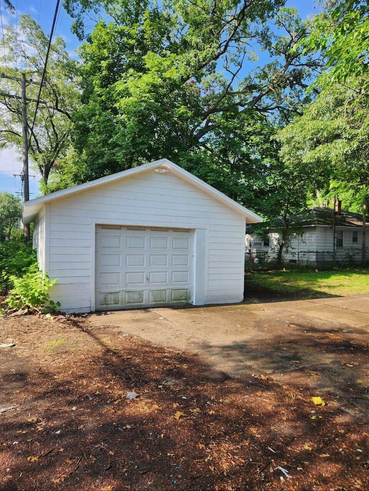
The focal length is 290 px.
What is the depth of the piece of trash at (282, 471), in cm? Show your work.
Opposite edges: (276, 467), (291, 477)
Actual span ≈ 13.1 cm
Apparent span = √((291 - 276)² + (477 - 467)²) = 18 px
Depth = focal length · actual span / apparent span = 290 · 13.1 / 18 = 211.1 cm
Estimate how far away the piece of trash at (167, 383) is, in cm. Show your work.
Opposite edges: (160, 382), (175, 383)
Actual span ≈ 18.4 cm
Apparent span = √((175 - 160)² + (383 - 382)²) = 15 px
Depth = focal length · actual span / apparent span = 290 · 18.4 / 15 = 355.7 cm
